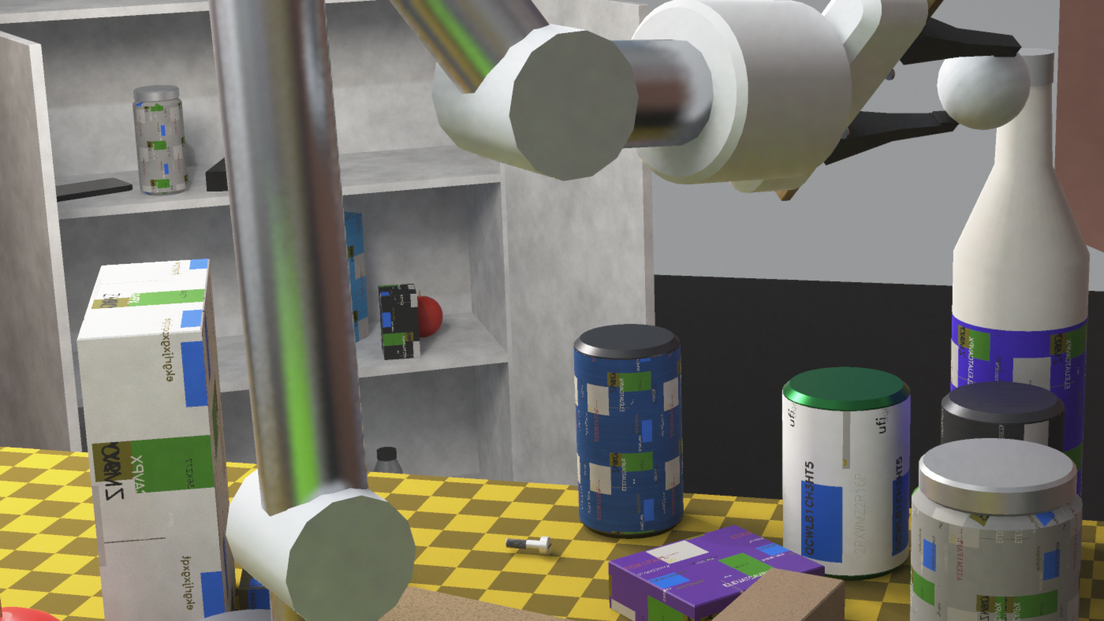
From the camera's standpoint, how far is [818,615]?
41.03 inches

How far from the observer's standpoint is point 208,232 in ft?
10.12

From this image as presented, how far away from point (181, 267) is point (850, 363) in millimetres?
3761

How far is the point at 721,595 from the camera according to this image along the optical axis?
108.7cm

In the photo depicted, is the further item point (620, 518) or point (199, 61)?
point (199, 61)

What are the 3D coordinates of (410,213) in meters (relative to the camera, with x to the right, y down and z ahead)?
(-0.221, -0.151, 3.156)

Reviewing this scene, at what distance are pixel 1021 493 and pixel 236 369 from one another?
2104 mm

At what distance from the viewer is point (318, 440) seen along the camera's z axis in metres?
0.73

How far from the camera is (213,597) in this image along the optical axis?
1.04m

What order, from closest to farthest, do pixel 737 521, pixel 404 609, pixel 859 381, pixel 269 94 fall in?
pixel 269 94 < pixel 404 609 < pixel 859 381 < pixel 737 521

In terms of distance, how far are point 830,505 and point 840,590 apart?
0.10 m

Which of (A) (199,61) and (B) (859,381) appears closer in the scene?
(B) (859,381)

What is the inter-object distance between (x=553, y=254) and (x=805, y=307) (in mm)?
2532

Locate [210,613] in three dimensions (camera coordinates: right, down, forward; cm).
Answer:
(-17.7, 15.7, 104.2)

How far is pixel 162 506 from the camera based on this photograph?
40.31 inches

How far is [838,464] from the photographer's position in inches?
45.37

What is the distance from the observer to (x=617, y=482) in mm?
1236
